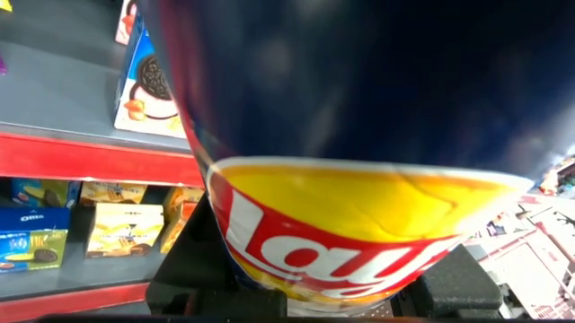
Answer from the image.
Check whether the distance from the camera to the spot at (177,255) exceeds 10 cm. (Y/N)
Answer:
N.
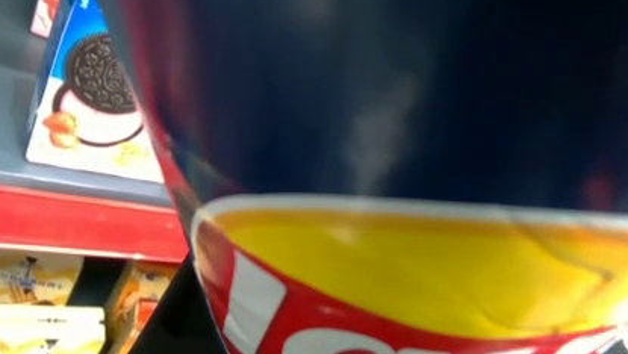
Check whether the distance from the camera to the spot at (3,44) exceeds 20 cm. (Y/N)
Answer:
Y.
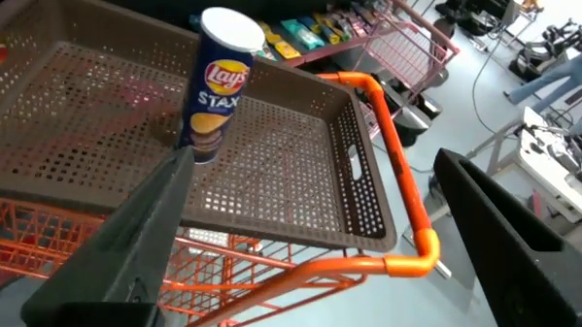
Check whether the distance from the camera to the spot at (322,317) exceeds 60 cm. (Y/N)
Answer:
Y.
